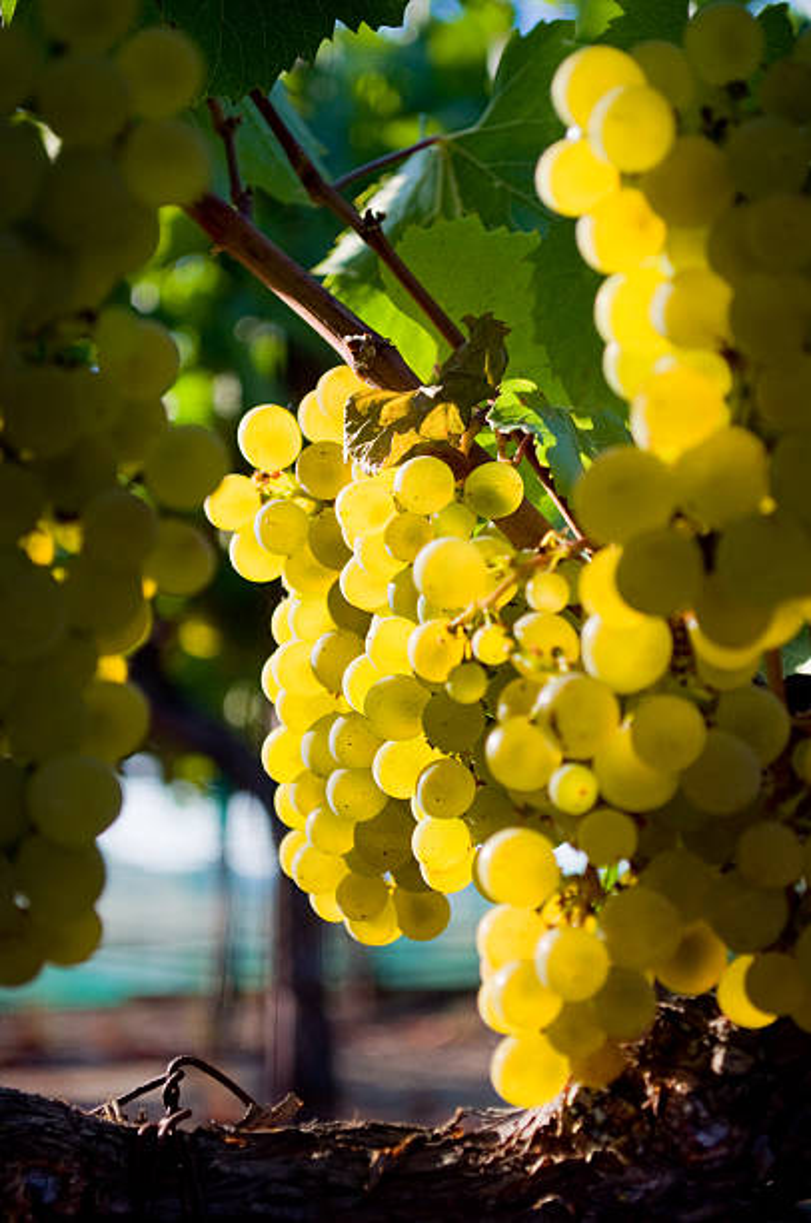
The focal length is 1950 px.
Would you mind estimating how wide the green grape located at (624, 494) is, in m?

0.014

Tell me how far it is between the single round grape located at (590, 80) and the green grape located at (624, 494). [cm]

5.9

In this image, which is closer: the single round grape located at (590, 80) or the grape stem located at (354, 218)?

single round grape

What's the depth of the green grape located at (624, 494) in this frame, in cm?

26.1

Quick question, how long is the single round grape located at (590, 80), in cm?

1.2

